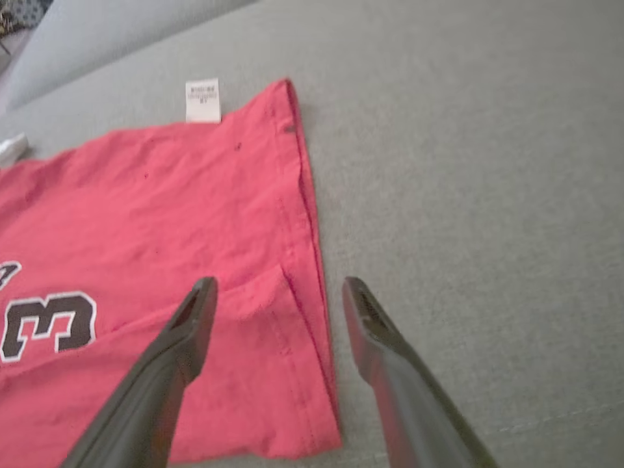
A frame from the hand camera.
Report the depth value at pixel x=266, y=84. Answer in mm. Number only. 257
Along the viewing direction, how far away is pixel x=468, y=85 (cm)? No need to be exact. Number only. 22
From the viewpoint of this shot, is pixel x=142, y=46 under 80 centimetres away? Yes
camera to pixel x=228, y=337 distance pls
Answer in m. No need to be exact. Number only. 0.17
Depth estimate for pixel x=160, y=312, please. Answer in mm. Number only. 175
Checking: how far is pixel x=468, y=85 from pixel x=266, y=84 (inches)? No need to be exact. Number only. 6
